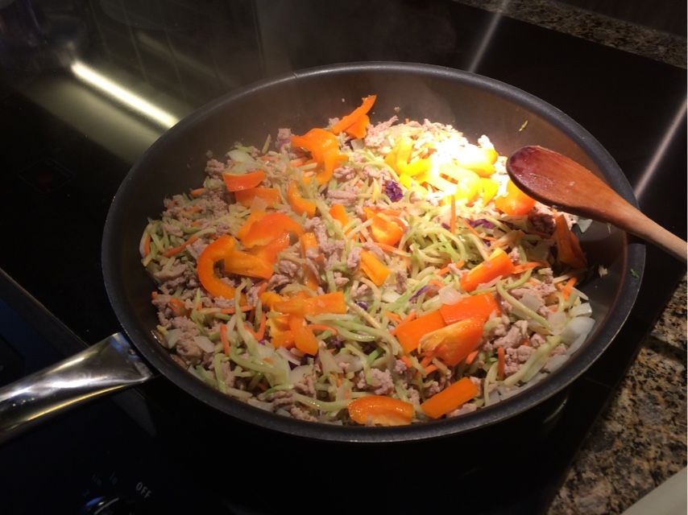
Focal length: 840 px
**Which one is farther, camera-wise: the spot at x=576, y=177 or the pan rim @ x=399, y=431? Answer in a sentence.**
Of the spot at x=576, y=177 and the pan rim @ x=399, y=431, the camera is farther from the spot at x=576, y=177.

**distance camera the stir fry @ x=365, y=275
Answer in a sentence.**
From where the picture was taken, the stir fry @ x=365, y=275 is about 51.7 cm away.

**What distance is the orange bell pepper slice @ x=313, y=305 from the camera at? Answer in a sentence.**
The estimated depth of the orange bell pepper slice @ x=313, y=305 from the camera is 48.9 cm.

**Estimate how far from the lens the spot at x=297, y=225 is. Answer in a sentence.**
The spot at x=297, y=225 appears at a camera distance of 53.5 cm.

**Checking: how far is the spot at x=482, y=346 from my camera right now? Answer in a sentence.**
The depth of the spot at x=482, y=346 is 48.0 cm.

**How far is the orange bell pepper slice @ x=313, y=305 located from the pan rim @ x=399, y=431? Answer in a sentence.**
The direct distance between the orange bell pepper slice @ x=313, y=305 and the pan rim @ x=399, y=431 works out to 11.7 cm.

**Depth of the spot at x=287, y=164 from the viewer? Answer in a sentence.**
As far as I can tell, the spot at x=287, y=164 is 58.0 cm from the camera.

